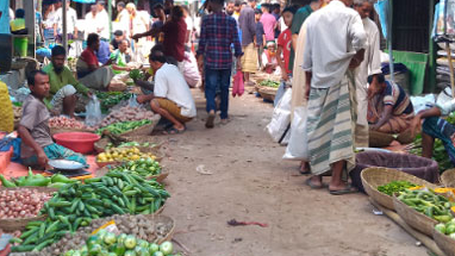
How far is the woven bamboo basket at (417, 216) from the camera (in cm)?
553.1
